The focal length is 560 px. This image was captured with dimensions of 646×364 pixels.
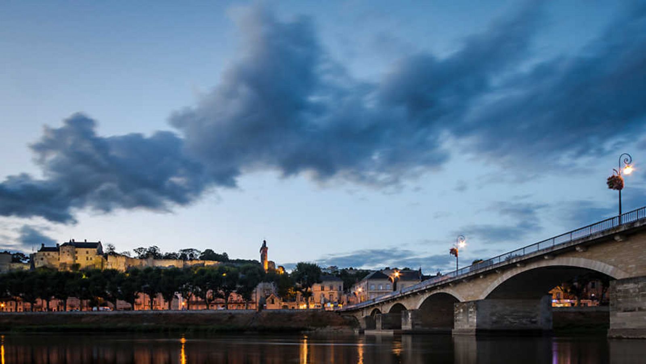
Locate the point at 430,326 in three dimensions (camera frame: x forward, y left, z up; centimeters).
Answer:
(7256, -1381, -1855)

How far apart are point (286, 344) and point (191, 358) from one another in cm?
1821

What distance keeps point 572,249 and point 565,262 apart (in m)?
1.47

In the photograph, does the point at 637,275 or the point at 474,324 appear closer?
the point at 637,275

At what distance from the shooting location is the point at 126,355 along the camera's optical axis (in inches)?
1396

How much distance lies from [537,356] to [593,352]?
4411 mm

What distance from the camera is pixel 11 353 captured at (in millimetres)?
39812

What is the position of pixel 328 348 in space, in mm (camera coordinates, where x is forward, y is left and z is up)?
(41406, -371, -12245)

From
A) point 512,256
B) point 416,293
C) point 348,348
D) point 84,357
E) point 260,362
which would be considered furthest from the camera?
point 416,293

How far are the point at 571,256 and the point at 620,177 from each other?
754cm

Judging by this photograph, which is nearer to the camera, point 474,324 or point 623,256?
point 623,256

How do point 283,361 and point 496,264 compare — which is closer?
point 283,361

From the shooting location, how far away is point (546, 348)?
3769 cm

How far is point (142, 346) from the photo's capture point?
155ft

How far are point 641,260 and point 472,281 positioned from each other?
80.4 ft

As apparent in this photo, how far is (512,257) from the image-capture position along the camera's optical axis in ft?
168

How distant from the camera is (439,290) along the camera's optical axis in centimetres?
6625

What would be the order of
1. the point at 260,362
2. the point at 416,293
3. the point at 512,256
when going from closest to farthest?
the point at 260,362 → the point at 512,256 → the point at 416,293

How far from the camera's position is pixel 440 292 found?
6631cm

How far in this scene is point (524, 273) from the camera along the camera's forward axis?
50.2m

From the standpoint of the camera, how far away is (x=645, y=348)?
95.1 feet

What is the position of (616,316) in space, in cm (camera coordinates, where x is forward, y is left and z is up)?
(3647, -1902, -869)

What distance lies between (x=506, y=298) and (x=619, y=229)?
21286 mm
